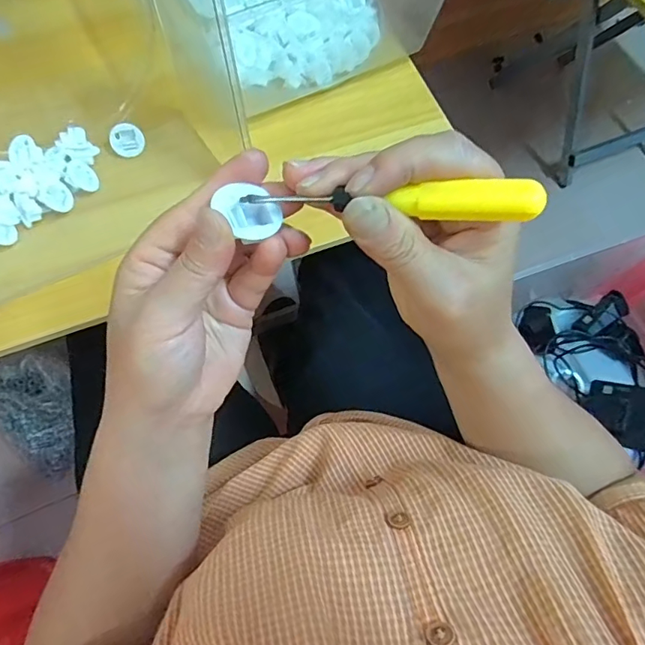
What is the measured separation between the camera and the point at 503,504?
0.915 feet

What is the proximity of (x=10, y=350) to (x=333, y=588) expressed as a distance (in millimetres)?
426

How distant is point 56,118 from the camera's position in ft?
1.697

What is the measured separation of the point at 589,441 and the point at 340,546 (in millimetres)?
201

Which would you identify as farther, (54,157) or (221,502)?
(54,157)

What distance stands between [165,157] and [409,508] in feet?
1.461

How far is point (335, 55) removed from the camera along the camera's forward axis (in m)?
0.587

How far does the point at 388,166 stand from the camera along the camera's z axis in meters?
0.194

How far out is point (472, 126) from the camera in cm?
179.1

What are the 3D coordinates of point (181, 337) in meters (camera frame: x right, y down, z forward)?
(-0.066, 0.007, 0.232)

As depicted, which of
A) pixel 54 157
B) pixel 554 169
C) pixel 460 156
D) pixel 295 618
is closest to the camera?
pixel 460 156

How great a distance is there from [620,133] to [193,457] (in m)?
1.608

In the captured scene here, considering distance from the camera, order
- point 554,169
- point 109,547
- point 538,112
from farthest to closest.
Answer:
point 538,112 > point 554,169 > point 109,547

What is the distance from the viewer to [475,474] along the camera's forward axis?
1.006 ft

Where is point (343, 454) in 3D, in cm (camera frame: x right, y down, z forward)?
(1.6, 10.1, 37.6)

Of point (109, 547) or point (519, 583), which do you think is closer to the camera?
point (519, 583)

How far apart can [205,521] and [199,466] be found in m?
0.116

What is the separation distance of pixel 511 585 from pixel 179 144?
51.0 cm

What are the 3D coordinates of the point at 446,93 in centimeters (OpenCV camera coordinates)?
(43.8, -80.9, 174.6)

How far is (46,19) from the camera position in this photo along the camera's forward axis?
1.930ft

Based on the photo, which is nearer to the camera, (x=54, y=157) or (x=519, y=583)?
(x=519, y=583)

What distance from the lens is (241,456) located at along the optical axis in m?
0.482

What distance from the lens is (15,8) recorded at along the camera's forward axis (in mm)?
585
